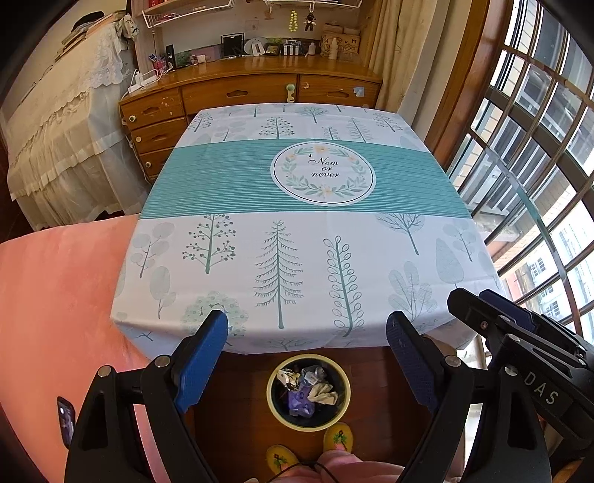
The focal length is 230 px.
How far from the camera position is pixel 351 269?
0.314 meters

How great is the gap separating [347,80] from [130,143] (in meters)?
1.149

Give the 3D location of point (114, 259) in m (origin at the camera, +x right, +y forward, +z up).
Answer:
(-0.500, 0.457, -0.020)

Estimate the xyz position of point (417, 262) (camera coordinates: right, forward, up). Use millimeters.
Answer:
(180, 324, -17)

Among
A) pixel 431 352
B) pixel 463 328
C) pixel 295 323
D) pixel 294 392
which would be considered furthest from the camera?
pixel 294 392

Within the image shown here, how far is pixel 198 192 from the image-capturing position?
15.14 inches

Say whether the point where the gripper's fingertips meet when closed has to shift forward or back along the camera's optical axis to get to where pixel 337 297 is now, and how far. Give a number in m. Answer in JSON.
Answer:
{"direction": "forward", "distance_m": 0.161}

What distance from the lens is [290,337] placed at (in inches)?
10.99

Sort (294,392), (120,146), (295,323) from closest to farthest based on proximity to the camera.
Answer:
(295,323) < (294,392) < (120,146)

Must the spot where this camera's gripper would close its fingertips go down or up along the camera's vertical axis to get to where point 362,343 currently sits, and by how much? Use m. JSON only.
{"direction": "down", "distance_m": 0.109}

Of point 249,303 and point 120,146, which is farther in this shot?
point 120,146

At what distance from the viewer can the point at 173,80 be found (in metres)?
0.699

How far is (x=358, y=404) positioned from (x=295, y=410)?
0.333 metres

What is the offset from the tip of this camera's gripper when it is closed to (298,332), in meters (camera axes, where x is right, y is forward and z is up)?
(-0.005, 0.140, -0.065)

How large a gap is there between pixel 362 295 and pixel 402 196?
0.226 metres

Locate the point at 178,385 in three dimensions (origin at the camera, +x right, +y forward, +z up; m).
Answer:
(-0.044, 0.063, -0.048)

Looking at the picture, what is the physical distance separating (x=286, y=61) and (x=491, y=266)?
110.4cm

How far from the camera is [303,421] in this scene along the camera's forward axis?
0.533 m

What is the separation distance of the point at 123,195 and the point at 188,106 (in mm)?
659

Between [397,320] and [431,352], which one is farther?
[397,320]

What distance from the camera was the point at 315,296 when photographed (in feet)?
0.955

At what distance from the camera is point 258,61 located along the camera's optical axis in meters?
0.795

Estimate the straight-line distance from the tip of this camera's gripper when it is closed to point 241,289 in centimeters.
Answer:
18.1

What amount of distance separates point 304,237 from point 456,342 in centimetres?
43.7

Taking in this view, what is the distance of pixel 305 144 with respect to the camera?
0.475 meters

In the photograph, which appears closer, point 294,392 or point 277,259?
point 277,259

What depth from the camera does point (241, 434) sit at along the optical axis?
632 mm
